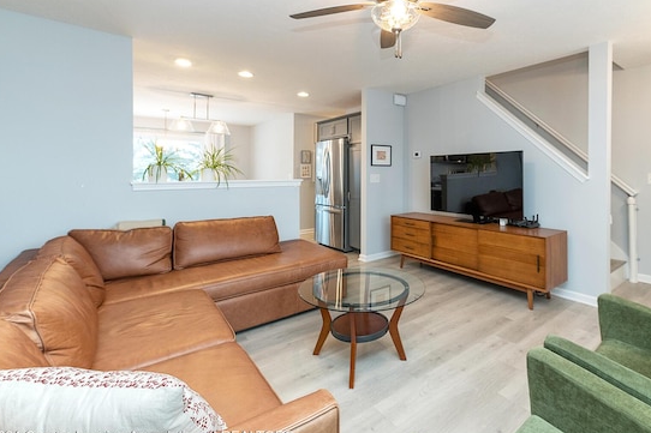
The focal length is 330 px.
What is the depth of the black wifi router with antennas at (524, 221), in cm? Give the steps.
Opposite edges: (507, 224), (538, 219)
Actual size ≈ 33.7 cm
Size in pixels = sqrt((538 - 507)^2 + (224 - 219)^2) = 31 px
Depth = focal length * actual size / size in pixels = 330 * 33.7 / 31 = 358.7 cm
